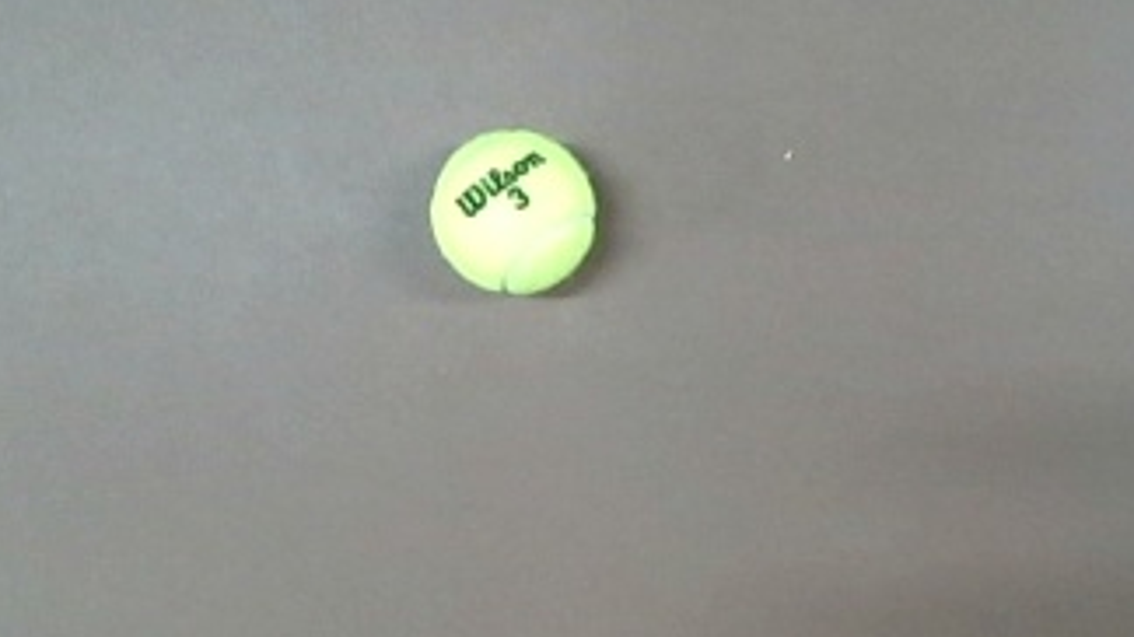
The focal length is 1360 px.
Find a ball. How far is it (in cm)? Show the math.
Pixel: (512, 215)
Edge pixels: (428, 213), (596, 213)
Size in pixels = 596 - 428 = 168 px
True size ≈ 6.9 cm
Depth = focal length · true size / size in pixels = 1360 · 6.9 / 168 = 55.9 cm
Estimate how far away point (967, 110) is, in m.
0.606
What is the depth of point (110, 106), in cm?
59.9
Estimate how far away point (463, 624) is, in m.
0.632
